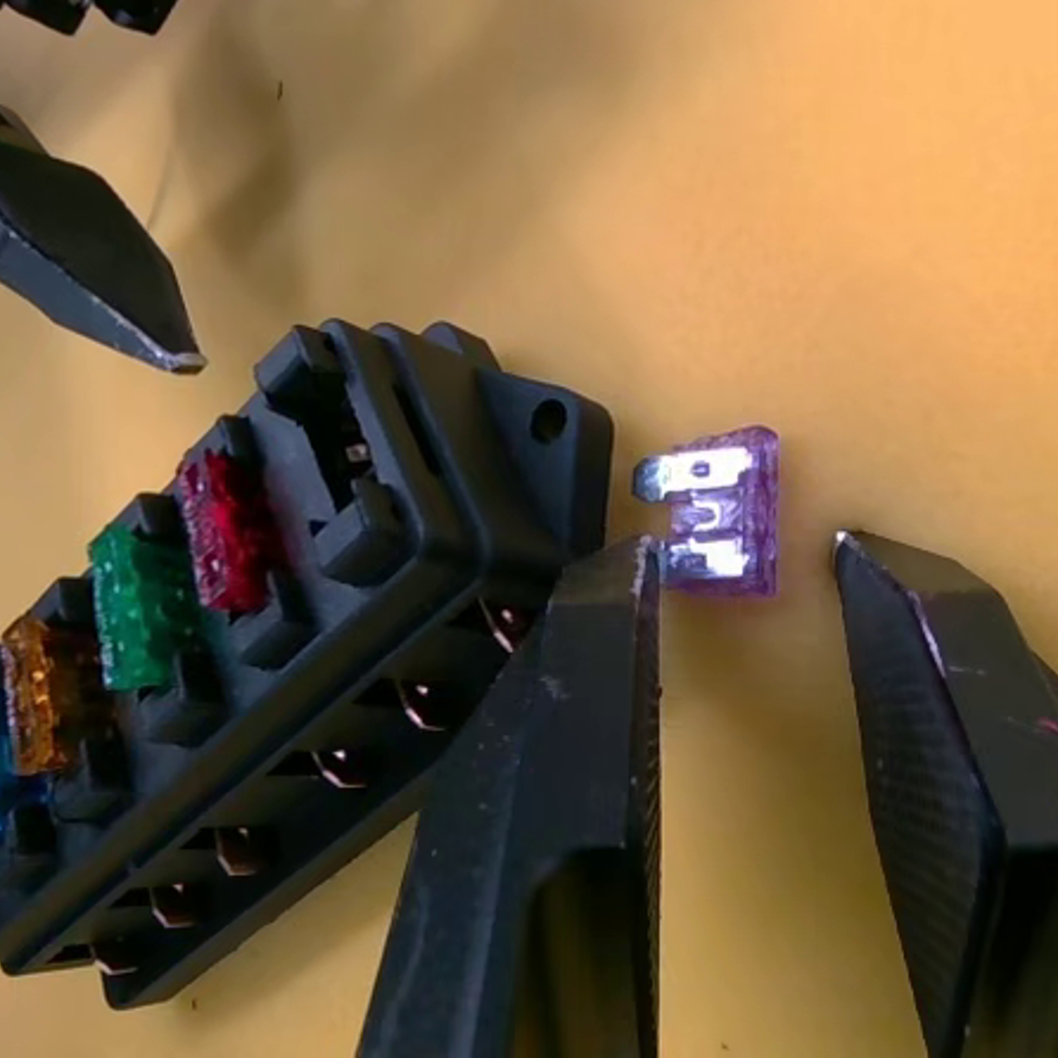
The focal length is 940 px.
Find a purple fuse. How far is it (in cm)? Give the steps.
Location: (722, 508)
Opposite edges: (706, 442), (706, 591)
Size in the image = 591 - 442 = 149 px
Physical size ~ 1.7 cm
Distance from the camera = focal length * physical size / size in the image = 940 * 1.7 / 149 = 10.7 cm
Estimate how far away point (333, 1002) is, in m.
0.127
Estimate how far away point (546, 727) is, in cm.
6.7
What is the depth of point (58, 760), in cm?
10.9
